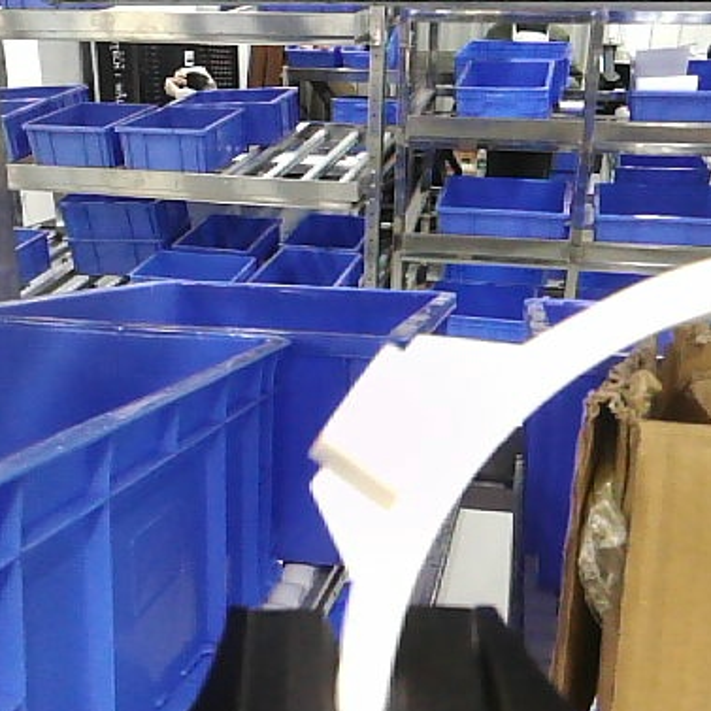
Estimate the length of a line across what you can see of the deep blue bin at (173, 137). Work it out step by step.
True size ≈ 36.3 cm
Edge pixels: (121, 137), (242, 137)
Size in pixels = 242 − 121 = 121 px
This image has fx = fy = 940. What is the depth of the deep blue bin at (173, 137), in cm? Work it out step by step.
Depth = focal length × true size / size in pixels = 940 × 36.3 / 121 = 282.0 cm
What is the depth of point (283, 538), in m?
0.663
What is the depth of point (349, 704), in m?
0.096
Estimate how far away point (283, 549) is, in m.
0.666
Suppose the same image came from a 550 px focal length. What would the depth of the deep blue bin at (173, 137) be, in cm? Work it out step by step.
Depth = focal length × true size / size in pixels = 550 × 36.3 / 121 = 165.0 cm
